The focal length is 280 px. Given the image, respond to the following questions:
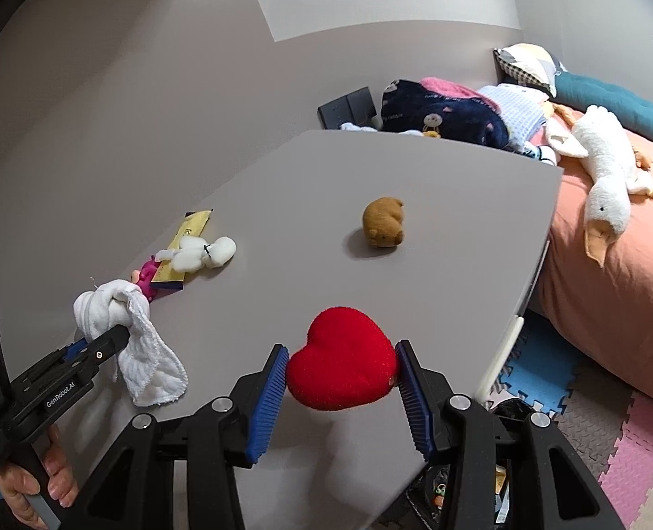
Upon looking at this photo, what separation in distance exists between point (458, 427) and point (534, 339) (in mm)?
1006

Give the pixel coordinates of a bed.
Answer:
[638,292]

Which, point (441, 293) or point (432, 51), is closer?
point (441, 293)

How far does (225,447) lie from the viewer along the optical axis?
5.9 cm

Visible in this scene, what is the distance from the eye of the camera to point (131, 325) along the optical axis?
0.578 feet

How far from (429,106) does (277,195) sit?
411mm

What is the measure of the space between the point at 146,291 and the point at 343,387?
0.30 m

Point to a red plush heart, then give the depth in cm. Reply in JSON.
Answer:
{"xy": [341, 364], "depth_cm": 10.4}

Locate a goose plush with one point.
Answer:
(606, 191)

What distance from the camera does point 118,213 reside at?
37.2 cm

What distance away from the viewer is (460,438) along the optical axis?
0.06 m

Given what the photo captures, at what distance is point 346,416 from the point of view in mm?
151

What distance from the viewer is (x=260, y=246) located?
0.30 metres

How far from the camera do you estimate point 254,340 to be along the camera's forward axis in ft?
0.70

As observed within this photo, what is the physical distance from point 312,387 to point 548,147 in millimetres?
975

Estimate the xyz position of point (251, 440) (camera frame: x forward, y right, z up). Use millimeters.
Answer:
(63, -21, -47)

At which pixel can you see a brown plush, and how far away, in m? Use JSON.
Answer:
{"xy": [384, 223], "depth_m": 0.226}

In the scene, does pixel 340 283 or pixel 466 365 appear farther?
pixel 340 283

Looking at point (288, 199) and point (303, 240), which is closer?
point (303, 240)

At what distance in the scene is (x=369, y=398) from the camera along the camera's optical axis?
0.10 m

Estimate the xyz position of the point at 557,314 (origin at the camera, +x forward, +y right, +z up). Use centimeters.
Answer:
(62.4, 69.2, -13.8)
